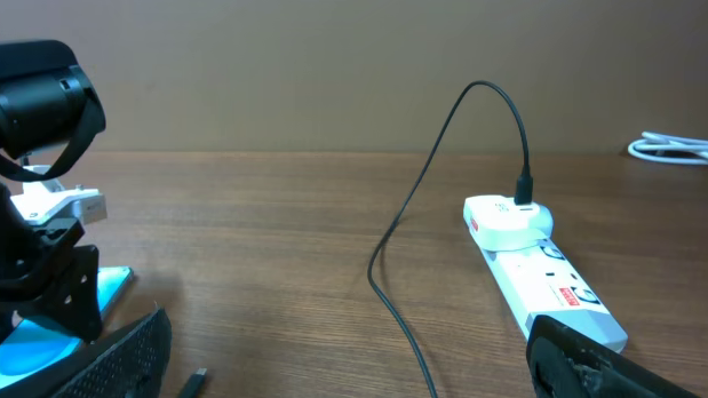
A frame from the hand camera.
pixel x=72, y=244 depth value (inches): 10.4
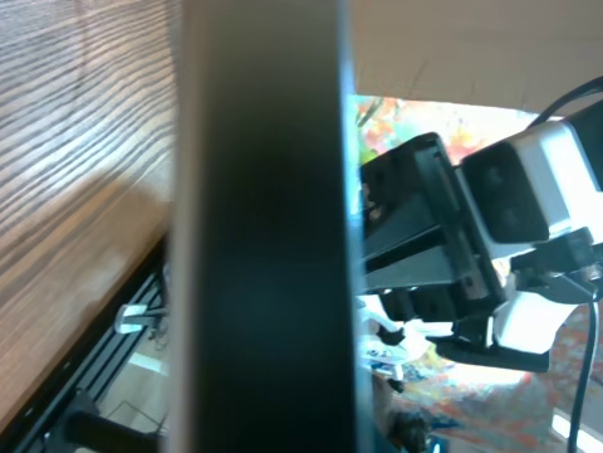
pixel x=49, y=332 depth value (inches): 12.4
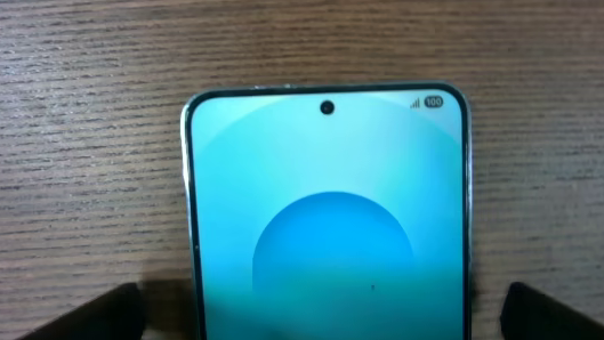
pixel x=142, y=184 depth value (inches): 4.2
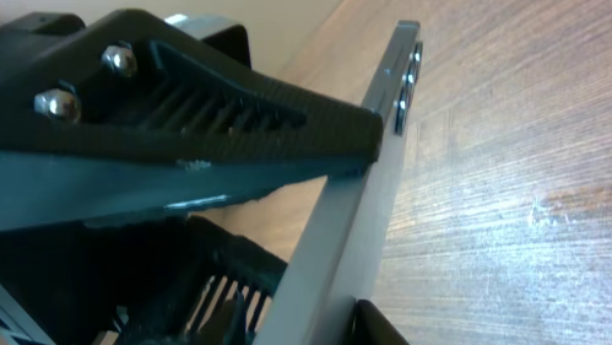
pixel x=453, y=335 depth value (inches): 10.1
